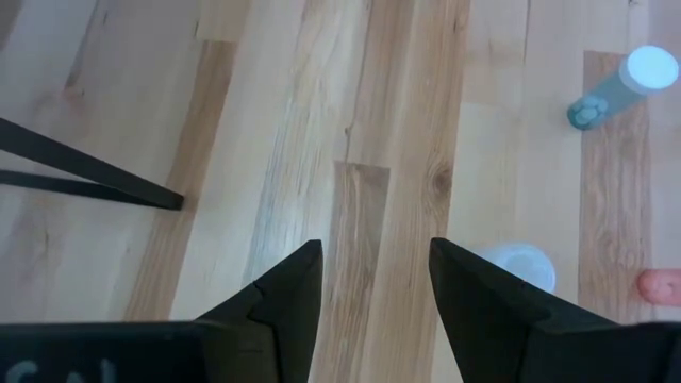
What's the distance from my viewpoint to the surface at (x=586, y=251)?
Answer:
About 22.8 centimeters
Find the depth of the blue bottle located at (x=623, y=85).
Answer:
About 19.7 centimeters
Which lies at the greater depth: the surface at (x=271, y=22) or the surface at (x=635, y=294)?
Answer:
The surface at (x=271, y=22)
What is the depth value of the surface at (x=434, y=136)?
Answer:
About 25.0 centimeters
What depth does the camera see the surface at (x=253, y=65) at?
Answer:
About 26.8 centimeters
Estimate the distance from the camera to the surface at (x=367, y=49).
Answer:
About 26.7 centimeters
Distance of the blue bottle located at (x=623, y=85) relative to the surface at (x=230, y=147)?
Answer:
About 25.3 centimeters
